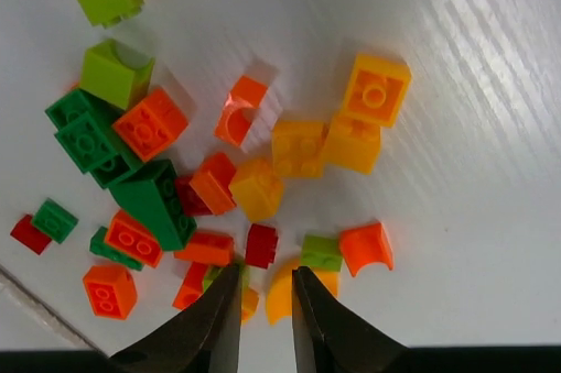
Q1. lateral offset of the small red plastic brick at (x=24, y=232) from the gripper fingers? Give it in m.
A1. 0.106 metres to the left or so.

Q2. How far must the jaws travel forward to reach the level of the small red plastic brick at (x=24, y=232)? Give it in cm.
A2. Something like 3.7 centimetres.

